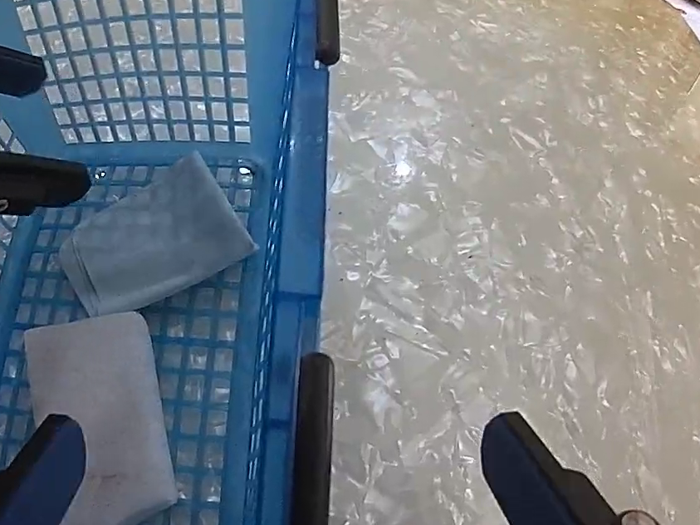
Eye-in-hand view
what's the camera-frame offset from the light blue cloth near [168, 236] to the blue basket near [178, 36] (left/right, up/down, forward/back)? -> 0.6 centimeters to the right, 9.0 centimeters up and 2.5 centimeters back
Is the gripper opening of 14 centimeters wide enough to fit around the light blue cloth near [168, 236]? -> yep
